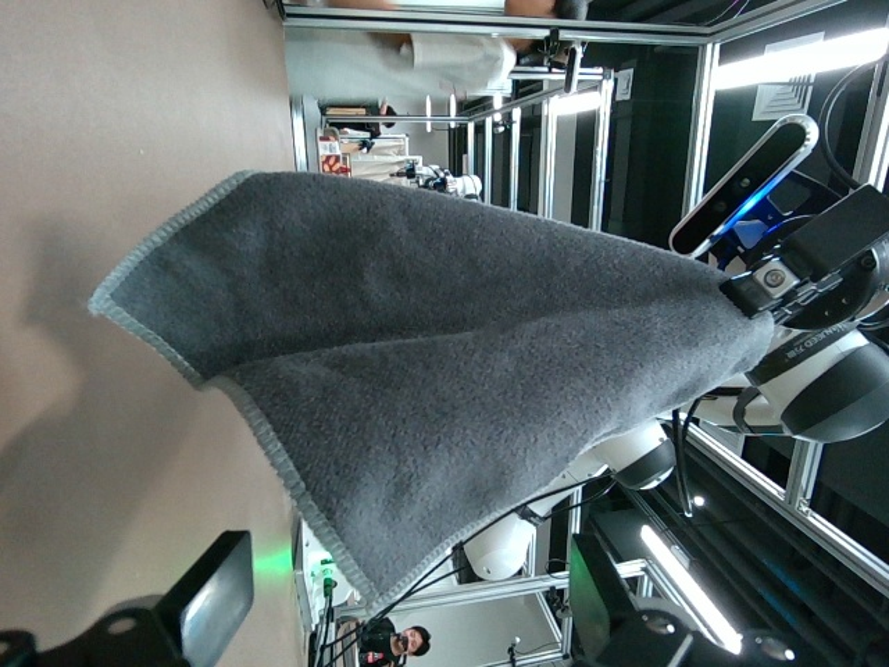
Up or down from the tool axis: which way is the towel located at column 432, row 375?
Up.
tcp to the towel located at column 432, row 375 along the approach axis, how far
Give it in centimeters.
1.4cm.
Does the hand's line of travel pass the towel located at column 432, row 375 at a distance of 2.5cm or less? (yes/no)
No.
